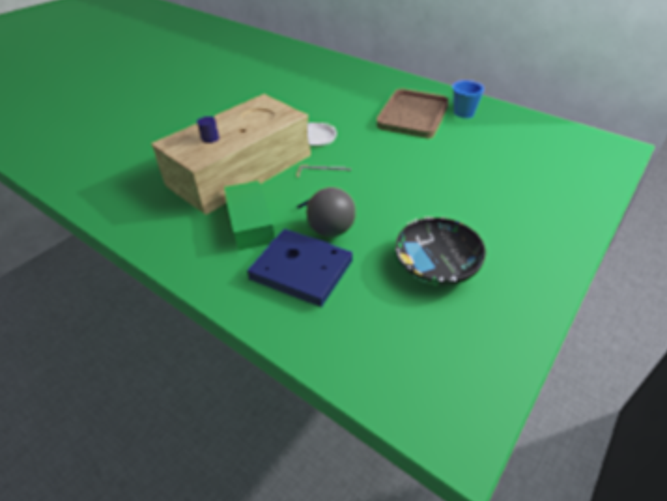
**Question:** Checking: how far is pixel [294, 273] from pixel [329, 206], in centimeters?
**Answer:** About 8.3 centimeters.

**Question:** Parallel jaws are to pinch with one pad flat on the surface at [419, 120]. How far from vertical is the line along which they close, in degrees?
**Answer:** About 5 degrees.

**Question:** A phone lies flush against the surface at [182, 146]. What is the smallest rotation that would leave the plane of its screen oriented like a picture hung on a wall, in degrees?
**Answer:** About 90 degrees.

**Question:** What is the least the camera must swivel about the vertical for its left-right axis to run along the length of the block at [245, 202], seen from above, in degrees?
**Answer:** About 73 degrees.

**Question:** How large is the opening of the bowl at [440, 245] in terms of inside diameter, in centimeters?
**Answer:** About 9.3 centimeters.

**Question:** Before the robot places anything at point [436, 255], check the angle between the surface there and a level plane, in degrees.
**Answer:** About 1 degree.

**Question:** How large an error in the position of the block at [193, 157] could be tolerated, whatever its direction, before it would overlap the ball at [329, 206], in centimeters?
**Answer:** About 10.9 centimeters.

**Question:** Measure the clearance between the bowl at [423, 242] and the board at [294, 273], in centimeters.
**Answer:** About 4.7 centimeters.

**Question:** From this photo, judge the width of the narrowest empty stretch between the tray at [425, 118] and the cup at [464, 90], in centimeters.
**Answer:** About 1.1 centimeters.

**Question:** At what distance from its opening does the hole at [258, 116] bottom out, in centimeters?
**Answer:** About 0.4 centimeters.

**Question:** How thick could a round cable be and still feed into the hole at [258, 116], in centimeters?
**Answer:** About 4.5 centimeters.

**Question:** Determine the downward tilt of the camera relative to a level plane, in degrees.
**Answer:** About 45 degrees.

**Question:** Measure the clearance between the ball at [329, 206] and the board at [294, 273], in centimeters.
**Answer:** About 0.8 centimeters.

